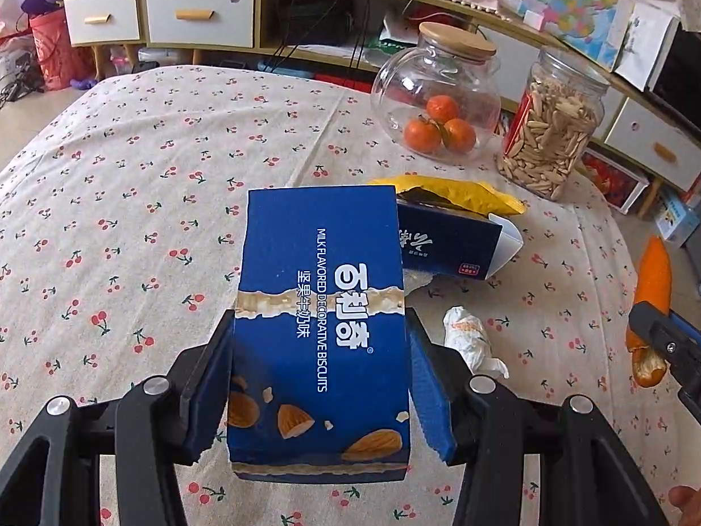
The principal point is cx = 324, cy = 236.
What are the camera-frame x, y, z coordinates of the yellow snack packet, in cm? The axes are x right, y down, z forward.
13.0, -2.8, 26.4
